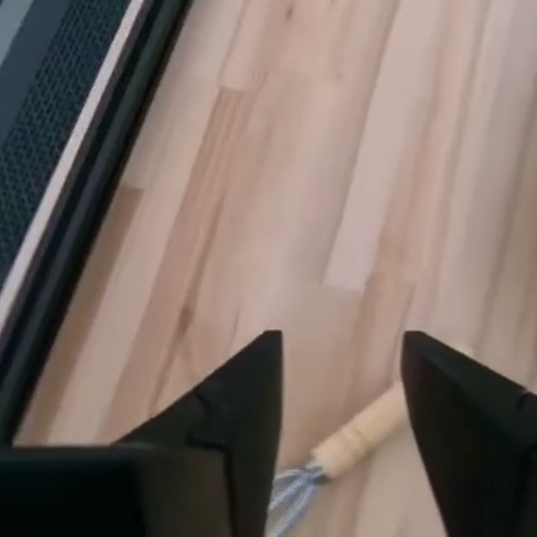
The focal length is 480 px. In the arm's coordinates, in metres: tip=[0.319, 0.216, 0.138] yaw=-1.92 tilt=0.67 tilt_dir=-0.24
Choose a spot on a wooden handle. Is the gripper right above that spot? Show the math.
Wooden handle: pixel (379, 419)
Where the gripper would land: (348, 397)
Offset right in the picture ≈ 0.015 m
Offset up in the picture ≈ -0.011 m
Picture right, in the arm's axes = (cos(yaw), sin(yaw)) = (cos(-1.92), sin(-1.92)) = (-0.342, -0.940)
Picture up, in the arm's axes = (-sin(yaw), cos(yaw)) = (0.940, -0.342)
Move = offset right × picture right + offset up × picture up = 0.015 × (-0.342, -0.940) + (-0.011) × (0.940, -0.342) = (-0.015, -0.010) m
Target = tip + move = (0.319, 0.216) + (-0.015, -0.010) = (0.304, 0.206) m
Length of the move = √((-0.015)² + (-0.010)²) = 0.018 m
Lined up (within 0.02 m)? 0.018 < 0.02, so yes
